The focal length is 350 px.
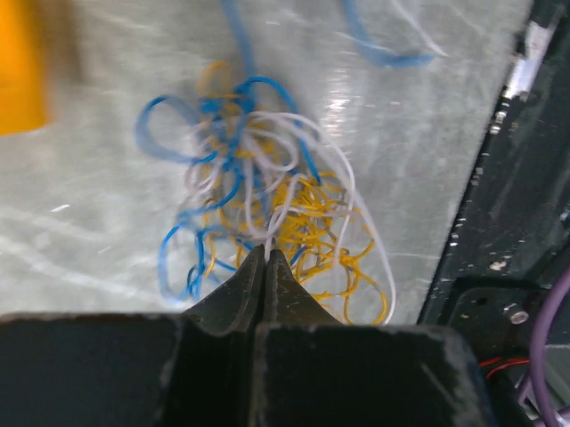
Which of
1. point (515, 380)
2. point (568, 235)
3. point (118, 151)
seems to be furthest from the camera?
point (515, 380)

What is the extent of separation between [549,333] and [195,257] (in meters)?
0.229

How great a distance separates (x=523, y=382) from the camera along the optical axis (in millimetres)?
236

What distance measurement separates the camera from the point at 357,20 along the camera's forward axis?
142mm

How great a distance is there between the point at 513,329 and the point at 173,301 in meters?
0.212

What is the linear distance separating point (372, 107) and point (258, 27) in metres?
0.060

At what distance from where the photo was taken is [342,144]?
0.166 m

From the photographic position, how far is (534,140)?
16.9 centimetres

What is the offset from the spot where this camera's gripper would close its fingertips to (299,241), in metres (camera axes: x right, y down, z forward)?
(0.014, -0.004, 0.031)

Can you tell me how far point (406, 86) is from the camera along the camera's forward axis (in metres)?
0.155

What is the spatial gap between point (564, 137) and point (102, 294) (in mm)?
257

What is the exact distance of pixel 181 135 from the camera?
0.159 metres

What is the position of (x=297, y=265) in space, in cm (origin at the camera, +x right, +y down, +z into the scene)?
(0.8, 2.7, 18.9)

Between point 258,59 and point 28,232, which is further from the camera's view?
point 28,232

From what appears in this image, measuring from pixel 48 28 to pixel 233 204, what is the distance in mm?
104

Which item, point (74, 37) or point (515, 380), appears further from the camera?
point (515, 380)

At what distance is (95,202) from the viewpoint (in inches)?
6.73

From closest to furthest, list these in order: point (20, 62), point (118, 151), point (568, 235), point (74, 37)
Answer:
point (20, 62)
point (74, 37)
point (118, 151)
point (568, 235)

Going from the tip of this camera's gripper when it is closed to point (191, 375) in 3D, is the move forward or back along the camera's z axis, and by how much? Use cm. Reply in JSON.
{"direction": "back", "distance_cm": 10.8}

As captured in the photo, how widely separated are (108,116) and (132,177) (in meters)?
0.030

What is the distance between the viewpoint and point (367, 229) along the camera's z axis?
0.188m

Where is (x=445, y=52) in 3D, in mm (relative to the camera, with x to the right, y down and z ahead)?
(70, -71, 149)

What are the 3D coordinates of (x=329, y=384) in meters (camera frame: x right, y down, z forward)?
(0.004, 0.015, 0.030)

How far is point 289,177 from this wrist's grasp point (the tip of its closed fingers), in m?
0.043

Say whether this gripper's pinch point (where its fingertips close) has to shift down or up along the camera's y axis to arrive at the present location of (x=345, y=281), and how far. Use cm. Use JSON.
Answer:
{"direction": "down", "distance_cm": 2.1}

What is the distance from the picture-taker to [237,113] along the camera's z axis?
156mm

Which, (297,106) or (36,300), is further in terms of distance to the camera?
(36,300)
